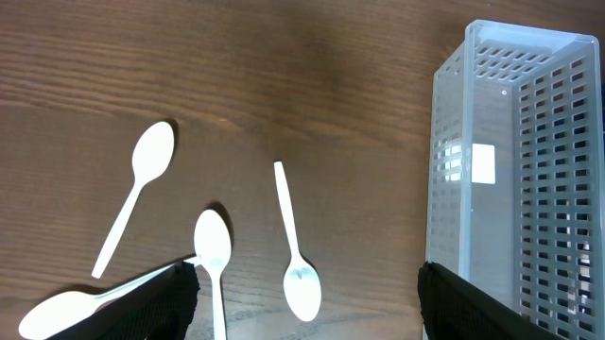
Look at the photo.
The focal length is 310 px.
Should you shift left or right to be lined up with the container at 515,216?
right
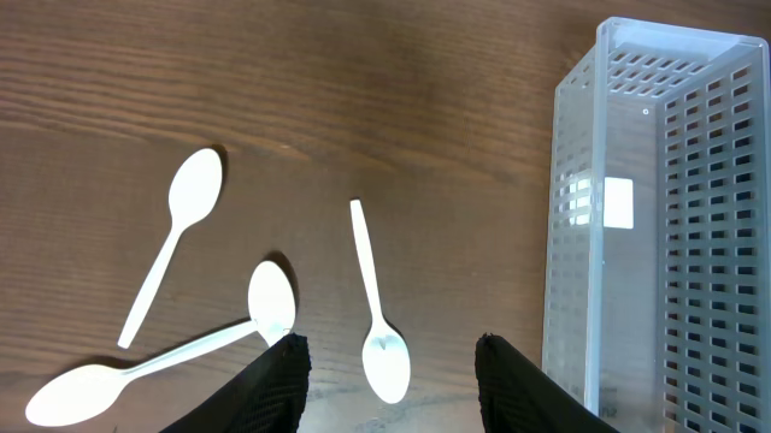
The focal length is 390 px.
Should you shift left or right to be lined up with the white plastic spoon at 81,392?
left
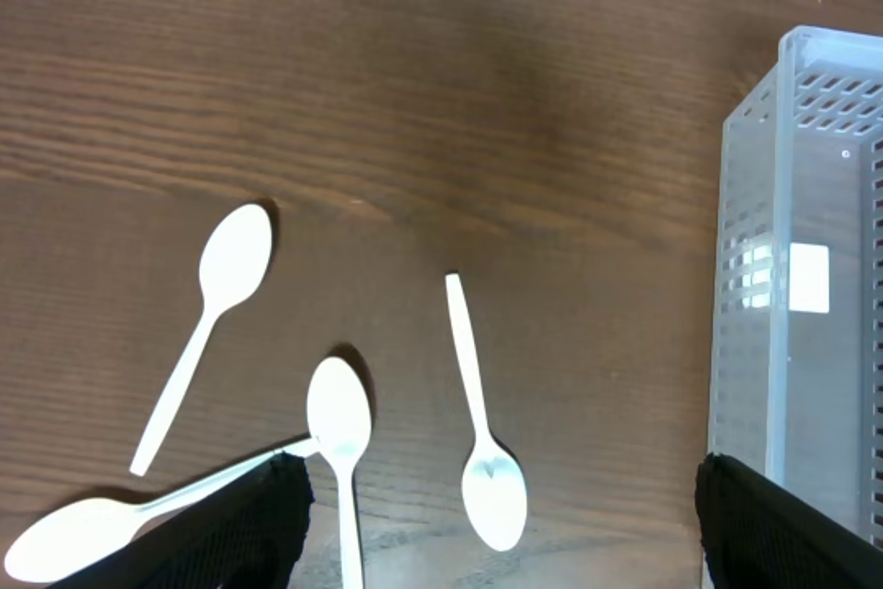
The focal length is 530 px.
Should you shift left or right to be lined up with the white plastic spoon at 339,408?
left
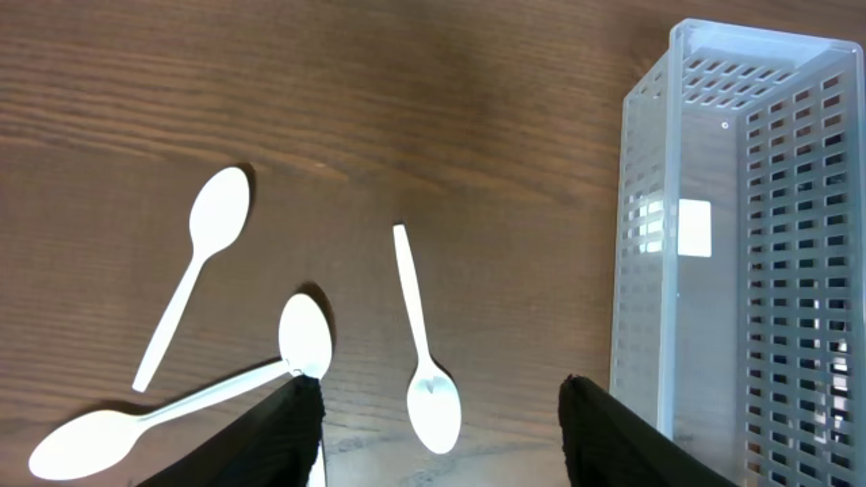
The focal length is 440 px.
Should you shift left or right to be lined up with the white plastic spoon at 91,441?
left
